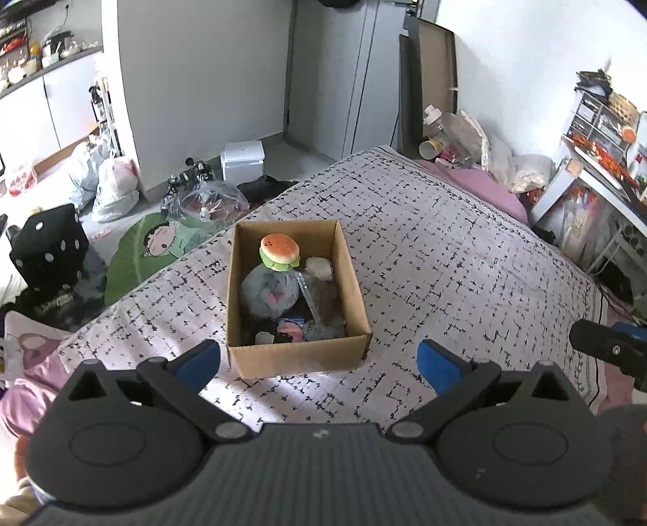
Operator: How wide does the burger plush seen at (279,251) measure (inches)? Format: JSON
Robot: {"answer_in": 2.0}
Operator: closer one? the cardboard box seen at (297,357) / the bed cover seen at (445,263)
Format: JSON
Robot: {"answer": "cardboard box"}
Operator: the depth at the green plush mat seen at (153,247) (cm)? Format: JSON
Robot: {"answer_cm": 105.2}
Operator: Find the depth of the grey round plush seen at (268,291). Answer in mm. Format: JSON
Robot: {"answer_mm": 375}
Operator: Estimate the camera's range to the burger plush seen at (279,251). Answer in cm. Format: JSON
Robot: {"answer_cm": 36.8}
